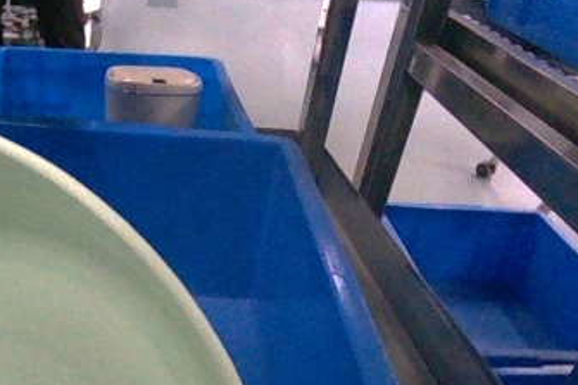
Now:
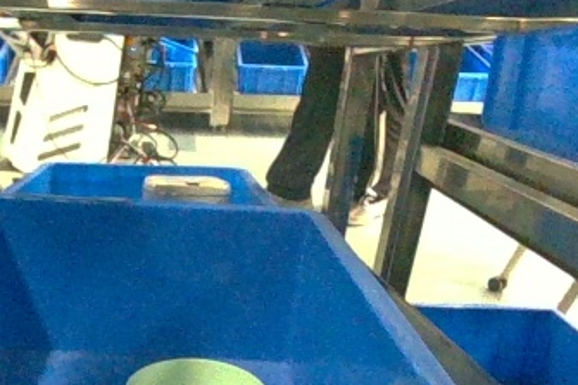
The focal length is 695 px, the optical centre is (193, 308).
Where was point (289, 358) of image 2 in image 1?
[252, 294]
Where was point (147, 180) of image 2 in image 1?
[109, 73]
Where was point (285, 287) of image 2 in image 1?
[252, 222]
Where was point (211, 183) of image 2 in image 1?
[180, 79]
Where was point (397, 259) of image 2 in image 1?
[382, 160]
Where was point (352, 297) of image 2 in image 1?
[318, 273]
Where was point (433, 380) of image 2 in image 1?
out of view
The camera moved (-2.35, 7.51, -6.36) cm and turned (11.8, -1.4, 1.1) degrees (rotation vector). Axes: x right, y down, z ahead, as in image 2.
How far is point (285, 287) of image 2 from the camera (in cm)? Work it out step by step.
In image 1: (252, 222)
Lens distortion: small
Corrected for the turn = (252, 222) rotated by (-11.8, 1.4, -1.1) degrees = (269, 364)
Disparity in y = 364 - 287 = 77 px
Pixels from centre = 364 - 308 = 56 px
Depth = (focal length * move down - pixels from centre * move ahead) / disparity = (695 * 7.51 - 56 * (-6.36)) / 77 = (5219.45 - (-356.16)) / 77 = 5575.61 / 77 = 72.4 cm
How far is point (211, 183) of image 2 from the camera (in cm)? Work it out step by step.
In image 1: (180, 79)
Lens distortion: small
Corrected for the turn = (180, 79) rotated by (-11.8, 1.4, -1.1) degrees = (194, 230)
Disparity in y = 230 - 183 = 47 px
Pixels from centre = 230 - 308 = -78 px
Depth = (focal length * move down - pixels from centre * move ahead) / disparity = (695 * 7.51 - (-78) * (-6.36)) / 47 = (5219.45 - 496.08) / 47 = 4723.37 / 47 = 100.5 cm
